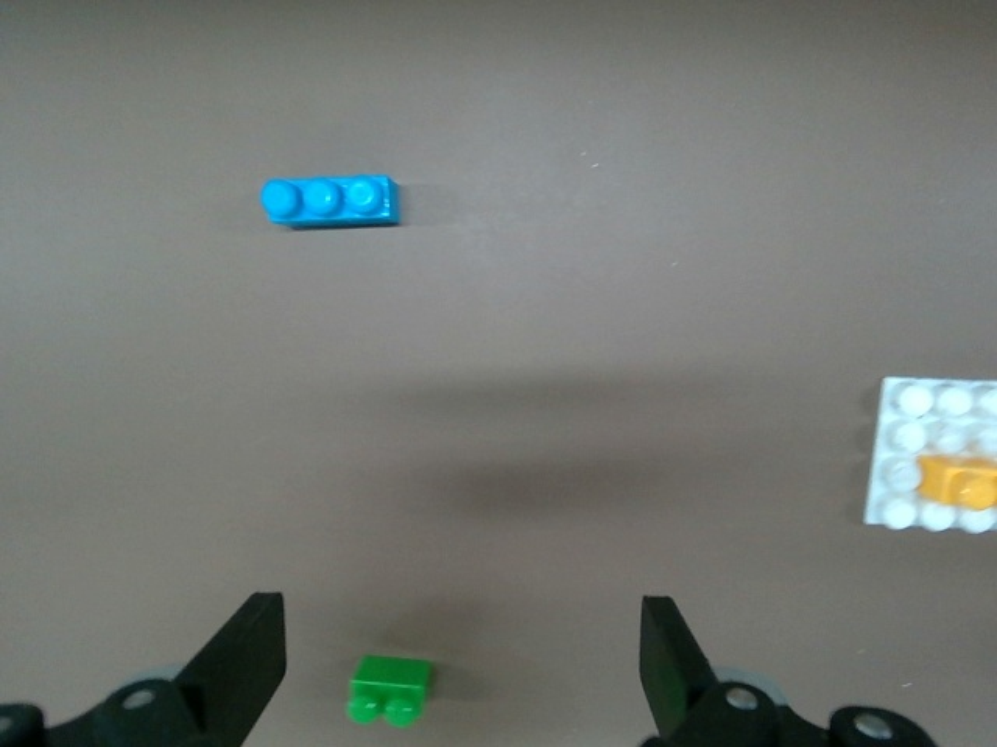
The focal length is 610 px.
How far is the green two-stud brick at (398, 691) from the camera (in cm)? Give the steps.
Actual size: about 6.6 cm
Edge pixels: (351, 687), (427, 695)
Size in pixels = sqrt((427 - 351)^2 + (695 - 687)^2) = 76 px
Distance from the camera = focal length * actual size / size in pixels = 610 * 6.6 / 76 = 53.0 cm
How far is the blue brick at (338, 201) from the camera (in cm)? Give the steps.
Actual size: about 9.9 cm
Edge pixels: (262, 204), (398, 199)
Size in pixels = sqrt((398 - 262)^2 + (204 - 199)^2) = 136 px
Distance from the camera = focal length * actual size / size in pixels = 610 * 9.9 / 136 = 44.4 cm
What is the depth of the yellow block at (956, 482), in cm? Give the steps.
Actual size: about 3.9 cm
Edge pixels: (955, 505), (959, 457)
Size in pixels = sqrt((959 - 955)^2 + (505 - 457)^2) = 48 px
Distance from the camera = focal length * actual size / size in pixels = 610 * 3.9 / 48 = 49.6 cm
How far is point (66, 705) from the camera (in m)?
0.58
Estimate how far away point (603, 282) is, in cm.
49.3
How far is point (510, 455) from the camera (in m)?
0.52
